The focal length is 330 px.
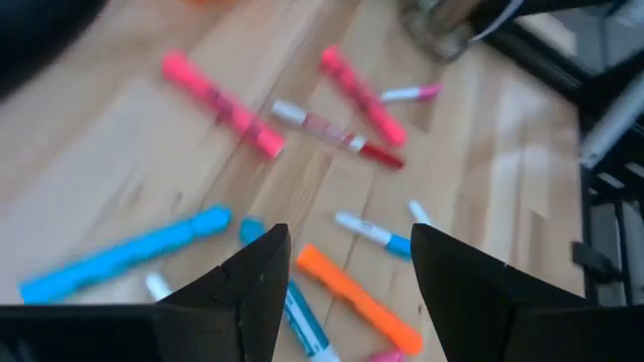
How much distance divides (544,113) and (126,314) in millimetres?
550

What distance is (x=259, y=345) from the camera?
7.3 cm

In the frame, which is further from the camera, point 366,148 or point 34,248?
point 366,148

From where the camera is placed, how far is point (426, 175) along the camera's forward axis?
1.092 ft

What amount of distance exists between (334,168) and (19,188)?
0.223 meters

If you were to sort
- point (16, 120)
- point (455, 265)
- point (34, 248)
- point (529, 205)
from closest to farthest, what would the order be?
point (455, 265), point (34, 248), point (16, 120), point (529, 205)

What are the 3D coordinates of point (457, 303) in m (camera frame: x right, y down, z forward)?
(0.032, 0.029, 0.079)

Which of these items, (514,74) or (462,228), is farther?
(514,74)

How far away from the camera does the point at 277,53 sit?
0.320 meters

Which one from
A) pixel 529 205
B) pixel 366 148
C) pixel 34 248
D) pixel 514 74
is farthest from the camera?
pixel 514 74

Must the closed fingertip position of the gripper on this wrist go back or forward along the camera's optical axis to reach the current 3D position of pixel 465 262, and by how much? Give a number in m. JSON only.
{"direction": "back", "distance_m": 0.033}

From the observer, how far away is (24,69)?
0.231 meters

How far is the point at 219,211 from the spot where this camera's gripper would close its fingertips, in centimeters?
14.7

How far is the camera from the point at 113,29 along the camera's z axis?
0.267 meters

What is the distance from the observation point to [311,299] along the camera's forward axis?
0.807 ft

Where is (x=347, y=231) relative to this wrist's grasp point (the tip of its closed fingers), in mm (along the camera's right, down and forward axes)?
(10, 21, 168)

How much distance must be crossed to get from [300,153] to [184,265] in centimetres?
13.0

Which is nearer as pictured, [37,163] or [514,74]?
[37,163]

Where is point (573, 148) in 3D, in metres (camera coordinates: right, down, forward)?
(0.349, -0.050, 0.451)

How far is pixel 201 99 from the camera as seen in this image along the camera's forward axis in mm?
266

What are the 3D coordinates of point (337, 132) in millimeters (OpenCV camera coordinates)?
(13, -49, 310)

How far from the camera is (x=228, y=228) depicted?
243 millimetres

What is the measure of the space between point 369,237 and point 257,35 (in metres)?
0.222

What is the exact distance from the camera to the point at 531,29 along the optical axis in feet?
1.597

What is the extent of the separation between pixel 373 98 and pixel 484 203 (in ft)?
0.538

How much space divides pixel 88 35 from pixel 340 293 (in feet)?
0.932

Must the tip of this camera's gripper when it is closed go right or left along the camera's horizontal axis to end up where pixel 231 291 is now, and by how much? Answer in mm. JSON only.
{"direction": "left", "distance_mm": 28}
